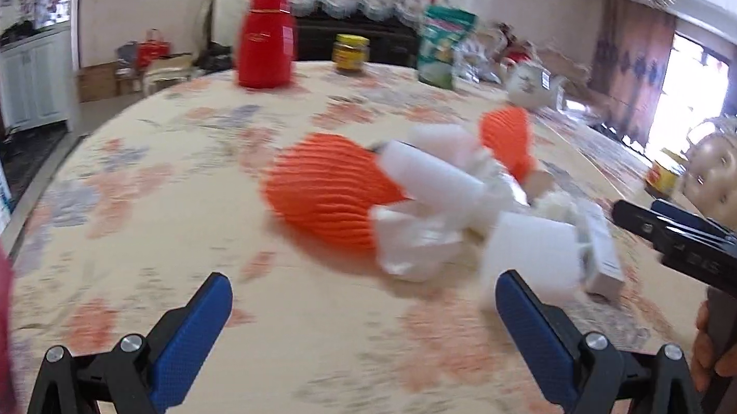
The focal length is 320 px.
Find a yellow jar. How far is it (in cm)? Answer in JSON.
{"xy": [350, 52], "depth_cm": 82.3}
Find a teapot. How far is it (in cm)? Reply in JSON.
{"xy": [530, 86], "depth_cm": 79.5}
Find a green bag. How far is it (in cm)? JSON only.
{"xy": [444, 47], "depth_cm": 83.1}
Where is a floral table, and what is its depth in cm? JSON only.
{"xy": [169, 166], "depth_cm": 33.0}
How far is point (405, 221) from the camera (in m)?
0.23
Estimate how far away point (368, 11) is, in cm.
243.3
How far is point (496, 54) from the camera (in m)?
3.35
